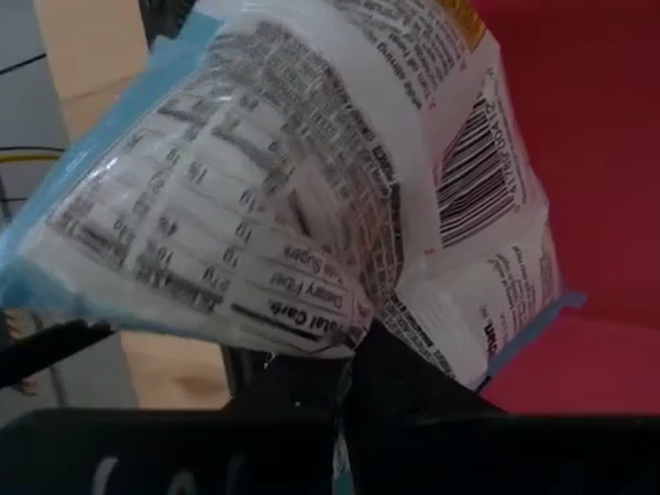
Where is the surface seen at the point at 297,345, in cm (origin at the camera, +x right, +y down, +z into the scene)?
(-0.6, 1.8, 8.0)

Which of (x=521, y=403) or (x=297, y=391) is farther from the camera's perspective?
(x=521, y=403)

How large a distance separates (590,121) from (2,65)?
196.5cm

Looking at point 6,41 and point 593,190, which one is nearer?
point 593,190

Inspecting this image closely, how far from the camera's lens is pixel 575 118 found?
151 millimetres

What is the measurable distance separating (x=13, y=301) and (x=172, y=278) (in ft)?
0.097

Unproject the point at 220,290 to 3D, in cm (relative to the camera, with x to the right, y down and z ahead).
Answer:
(-2.0, 0.8, 7.8)

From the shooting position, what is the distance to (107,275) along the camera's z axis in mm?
75

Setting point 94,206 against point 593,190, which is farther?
point 593,190

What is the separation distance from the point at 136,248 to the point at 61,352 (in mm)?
937

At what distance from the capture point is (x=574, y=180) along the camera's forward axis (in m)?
0.156

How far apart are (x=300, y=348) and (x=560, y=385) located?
5.50 inches

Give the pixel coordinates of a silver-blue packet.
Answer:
(297, 179)

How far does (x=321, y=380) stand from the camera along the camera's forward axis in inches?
2.67

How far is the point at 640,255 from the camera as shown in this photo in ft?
0.497

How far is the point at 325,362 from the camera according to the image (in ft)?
0.248

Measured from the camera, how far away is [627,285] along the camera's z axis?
0.511 ft

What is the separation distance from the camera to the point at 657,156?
5.61 inches
